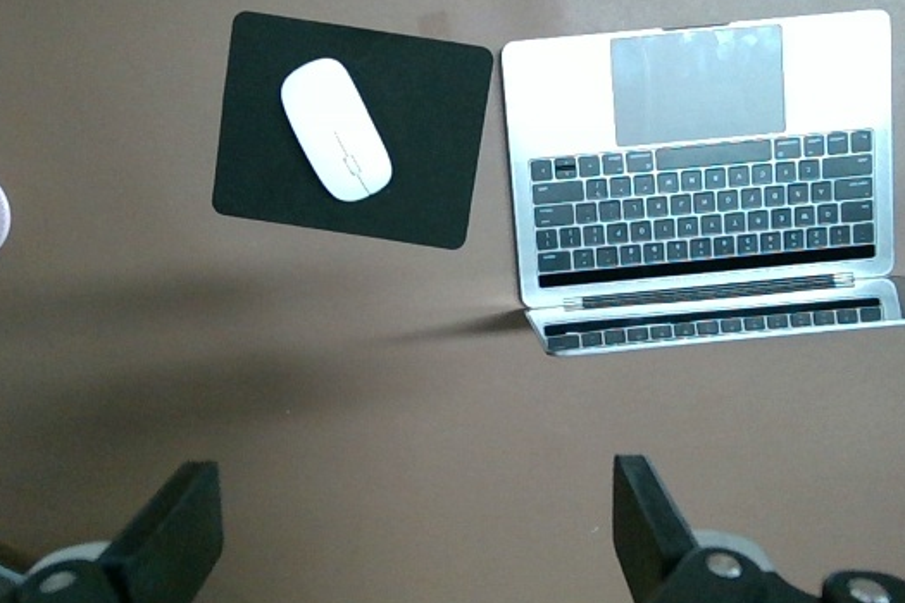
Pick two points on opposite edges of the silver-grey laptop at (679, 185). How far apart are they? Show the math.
Physical span ≈ 30.2 cm
Edge pixels: (513, 199), (891, 168)
Span in the image = √((891 - 513)² + (199 - 168)²) = 379 px
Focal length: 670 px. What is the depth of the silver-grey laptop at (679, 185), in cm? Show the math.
Distance = focal length × physical span / span in the image = 670 × 30.2 / 379 = 53.4 cm
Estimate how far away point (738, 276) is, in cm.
53.7
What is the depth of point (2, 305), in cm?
54.6
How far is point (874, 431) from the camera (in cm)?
55.7
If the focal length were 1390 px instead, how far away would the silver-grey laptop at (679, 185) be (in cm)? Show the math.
Distance = focal length × physical span / span in the image = 1390 × 30.2 / 379 = 110.8 cm
